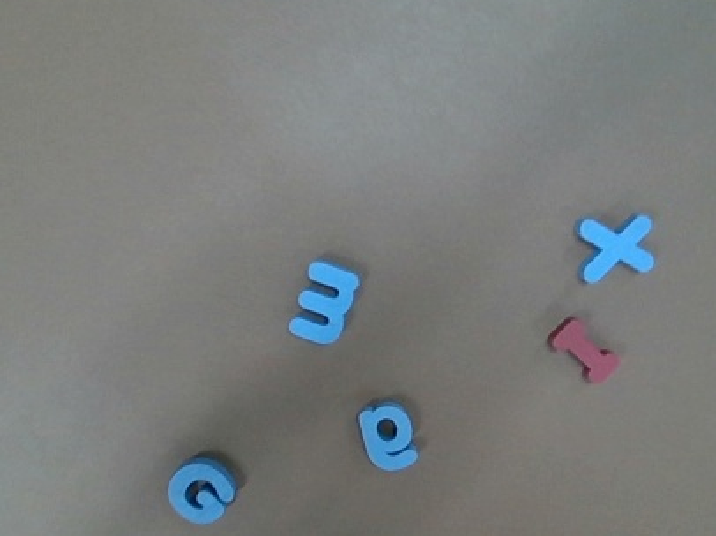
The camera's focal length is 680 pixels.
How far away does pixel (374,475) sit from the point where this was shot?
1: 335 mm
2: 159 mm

1

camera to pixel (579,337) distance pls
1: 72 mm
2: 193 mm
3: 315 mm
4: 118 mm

3

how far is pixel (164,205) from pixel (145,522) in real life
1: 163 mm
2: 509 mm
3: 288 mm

1

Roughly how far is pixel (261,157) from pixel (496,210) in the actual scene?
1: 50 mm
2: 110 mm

2

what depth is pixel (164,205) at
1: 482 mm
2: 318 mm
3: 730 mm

2

